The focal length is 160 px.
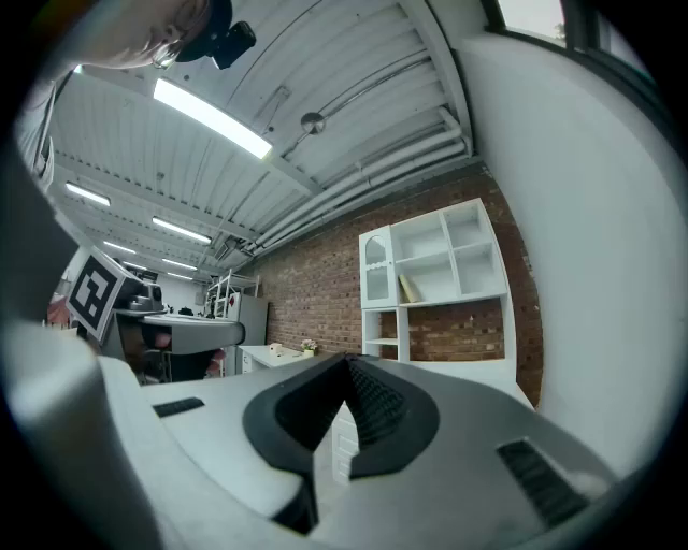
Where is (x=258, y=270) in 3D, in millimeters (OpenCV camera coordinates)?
(-1998, -68, 3495)

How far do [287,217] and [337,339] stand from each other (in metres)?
1.75

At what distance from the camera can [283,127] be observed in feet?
4.17

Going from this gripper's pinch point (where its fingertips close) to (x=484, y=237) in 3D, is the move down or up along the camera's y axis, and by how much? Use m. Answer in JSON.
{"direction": "up", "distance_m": 0.308}

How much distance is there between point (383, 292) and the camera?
117.6cm

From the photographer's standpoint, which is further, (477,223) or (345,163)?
(345,163)

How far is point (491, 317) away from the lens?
914 mm

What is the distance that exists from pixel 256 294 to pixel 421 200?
10.777 feet

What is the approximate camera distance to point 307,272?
7.544ft

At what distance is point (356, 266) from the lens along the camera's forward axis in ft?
5.86

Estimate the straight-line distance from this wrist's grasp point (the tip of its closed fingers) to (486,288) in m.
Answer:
1.29

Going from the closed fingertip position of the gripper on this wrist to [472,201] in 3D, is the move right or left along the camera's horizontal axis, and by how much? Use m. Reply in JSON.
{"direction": "right", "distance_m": 0.883}

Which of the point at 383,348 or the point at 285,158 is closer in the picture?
the point at 383,348

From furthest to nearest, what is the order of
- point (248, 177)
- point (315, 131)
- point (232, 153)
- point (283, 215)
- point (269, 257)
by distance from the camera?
point (269, 257) > point (283, 215) > point (248, 177) > point (232, 153) > point (315, 131)

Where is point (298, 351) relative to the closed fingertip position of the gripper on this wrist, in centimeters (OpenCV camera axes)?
(-60.9, 99.1, 187.3)

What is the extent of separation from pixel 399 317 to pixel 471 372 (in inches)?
23.61

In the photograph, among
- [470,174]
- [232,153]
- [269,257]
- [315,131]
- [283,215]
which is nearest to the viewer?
[315,131]

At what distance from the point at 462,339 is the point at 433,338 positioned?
224 mm

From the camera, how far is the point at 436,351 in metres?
1.10

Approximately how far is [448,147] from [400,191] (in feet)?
2.23

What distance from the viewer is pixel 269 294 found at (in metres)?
2.89

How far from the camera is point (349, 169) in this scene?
5.937 ft

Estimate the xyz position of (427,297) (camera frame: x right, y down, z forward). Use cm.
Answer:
(65.0, 18.9, 119.1)

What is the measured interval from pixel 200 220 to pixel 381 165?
10.486 feet

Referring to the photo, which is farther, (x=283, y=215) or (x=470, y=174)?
(x=283, y=215)

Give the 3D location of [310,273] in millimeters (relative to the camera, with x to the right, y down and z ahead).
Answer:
(-492, 4, 2264)

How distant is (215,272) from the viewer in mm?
4602
